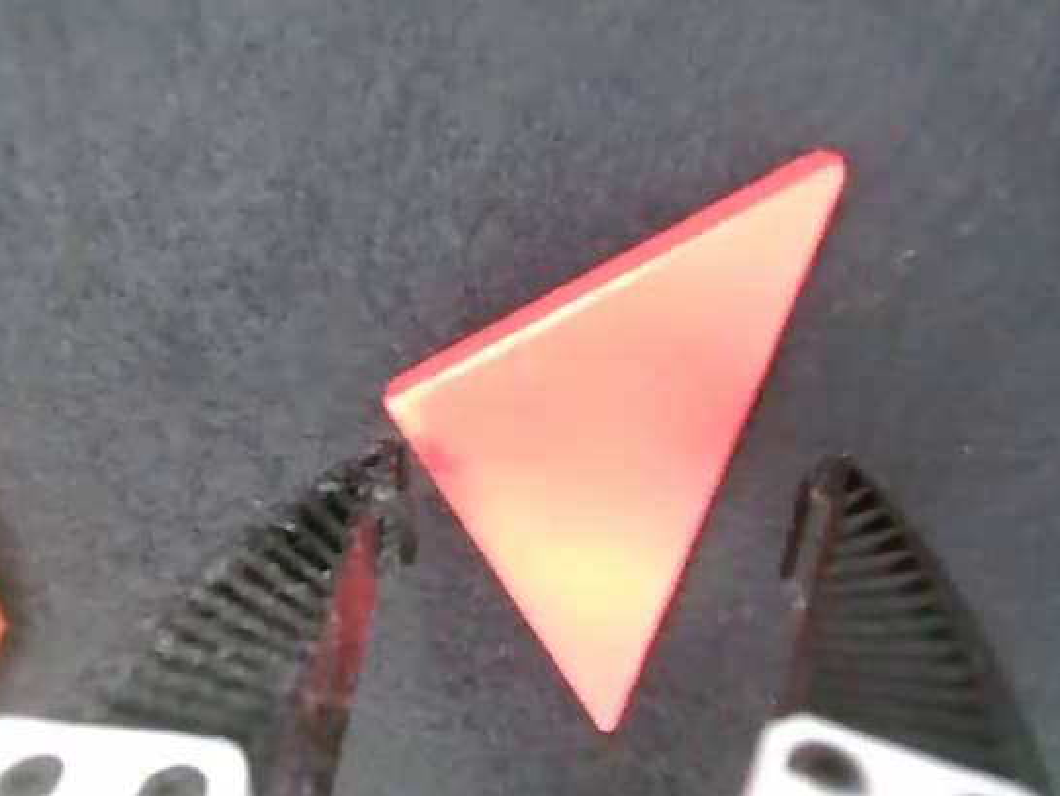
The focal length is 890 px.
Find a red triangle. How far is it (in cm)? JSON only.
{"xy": [575, 427], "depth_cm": 12.5}
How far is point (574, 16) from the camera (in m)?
0.114
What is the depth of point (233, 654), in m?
0.088
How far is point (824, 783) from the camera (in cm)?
7.2
